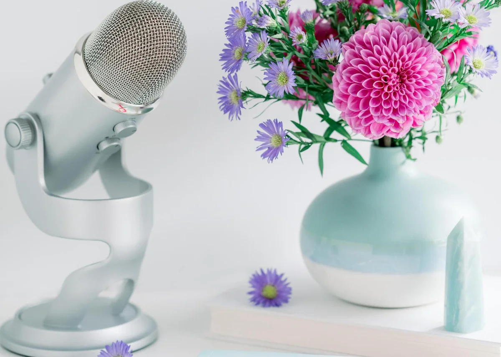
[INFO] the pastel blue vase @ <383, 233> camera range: 782 millimeters
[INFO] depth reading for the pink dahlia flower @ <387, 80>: 705 millimeters
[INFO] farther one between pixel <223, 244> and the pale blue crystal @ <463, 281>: Pixel <223, 244>
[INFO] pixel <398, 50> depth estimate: 707 millimeters
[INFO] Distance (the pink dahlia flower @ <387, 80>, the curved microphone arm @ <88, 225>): 255 millimeters
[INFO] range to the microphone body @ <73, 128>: 762 millimeters
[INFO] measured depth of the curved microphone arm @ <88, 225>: 771 millimeters
